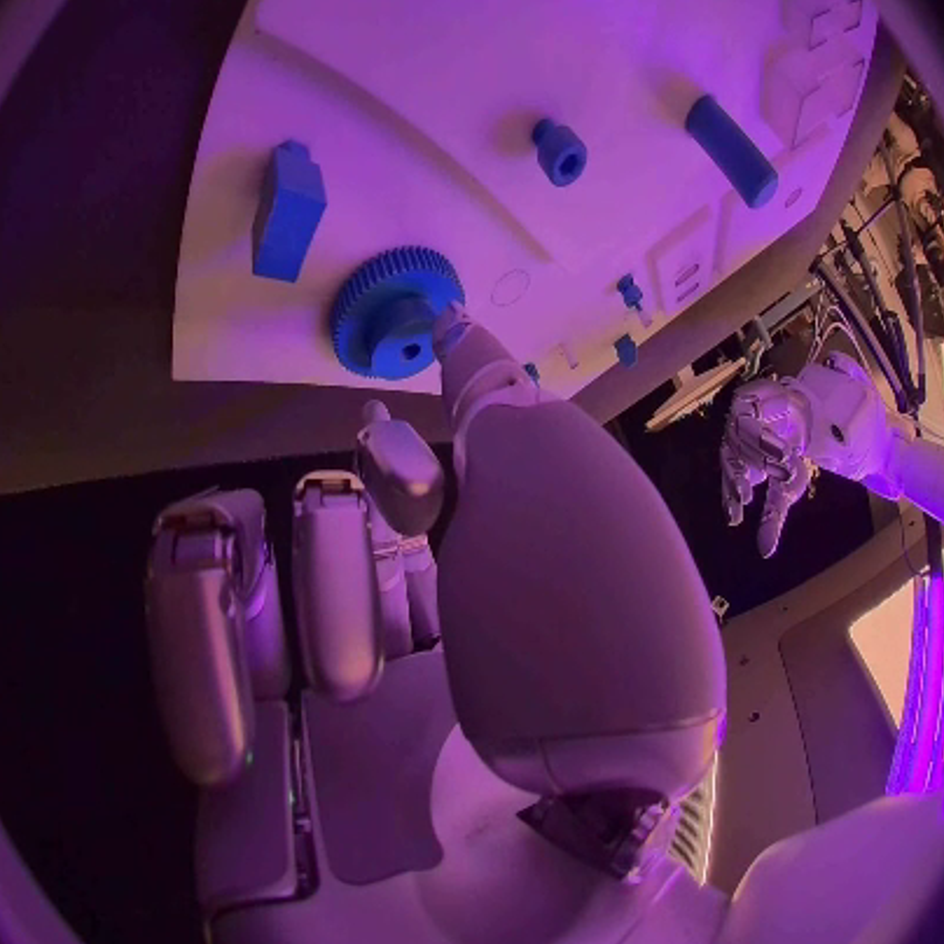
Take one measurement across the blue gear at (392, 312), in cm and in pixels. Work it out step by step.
Physical size ≈ 5.2 cm
Opposite edges: (360, 375), (425, 249)
Apparent size = √((425 - 360)² + (375 - 249)²) = 142 px
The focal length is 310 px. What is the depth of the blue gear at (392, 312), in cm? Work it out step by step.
Distance = focal length · physical size / apparent size = 310 · 5.2 / 142 = 11.4 cm
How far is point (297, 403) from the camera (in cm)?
16.8
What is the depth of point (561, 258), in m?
0.13
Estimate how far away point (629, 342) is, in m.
0.27
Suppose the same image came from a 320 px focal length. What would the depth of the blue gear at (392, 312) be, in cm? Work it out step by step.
Distance = focal length · physical size / apparent size = 320 · 5.2 / 142 = 11.7 cm
